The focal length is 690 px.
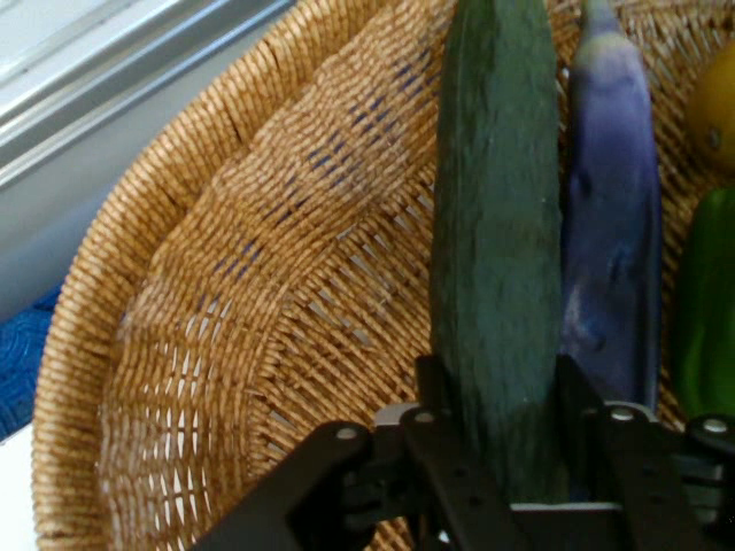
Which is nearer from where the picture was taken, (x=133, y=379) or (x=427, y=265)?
(x=133, y=379)

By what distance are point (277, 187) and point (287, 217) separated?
1.3cm

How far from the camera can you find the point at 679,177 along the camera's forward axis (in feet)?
0.82

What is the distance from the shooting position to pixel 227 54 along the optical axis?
317 mm

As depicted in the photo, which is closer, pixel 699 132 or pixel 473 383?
pixel 473 383

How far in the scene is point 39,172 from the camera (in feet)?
1.03

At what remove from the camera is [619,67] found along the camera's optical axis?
0.22 metres

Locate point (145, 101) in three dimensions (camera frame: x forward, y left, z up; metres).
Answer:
(0.315, 0.100, 0.078)

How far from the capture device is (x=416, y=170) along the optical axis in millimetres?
255

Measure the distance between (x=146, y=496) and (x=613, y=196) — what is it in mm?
172

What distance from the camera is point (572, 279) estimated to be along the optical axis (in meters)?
0.21

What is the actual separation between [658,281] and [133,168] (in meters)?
0.16

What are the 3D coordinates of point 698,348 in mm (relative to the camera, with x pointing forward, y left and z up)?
(209, -99, -22)

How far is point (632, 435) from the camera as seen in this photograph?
0.12m

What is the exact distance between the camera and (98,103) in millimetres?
311

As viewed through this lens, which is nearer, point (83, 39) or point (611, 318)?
point (611, 318)

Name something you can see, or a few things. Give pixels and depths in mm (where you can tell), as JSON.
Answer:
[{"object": "dark green cucumber", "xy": [495, 230]}, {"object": "wicker basket", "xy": [231, 344], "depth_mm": 245}]

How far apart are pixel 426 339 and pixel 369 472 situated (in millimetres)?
123
